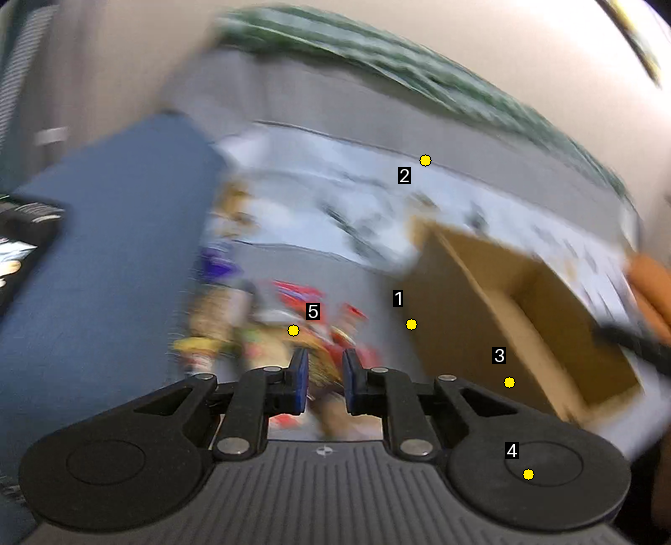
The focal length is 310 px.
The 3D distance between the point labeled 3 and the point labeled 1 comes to 20 centimeters.
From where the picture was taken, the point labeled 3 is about 24 centimeters away.
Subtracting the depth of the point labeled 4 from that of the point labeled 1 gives 39 centimeters.
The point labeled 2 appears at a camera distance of 63 centimeters.
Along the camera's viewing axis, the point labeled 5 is 32 centimeters out.
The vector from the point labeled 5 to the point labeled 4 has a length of 28 centimeters.
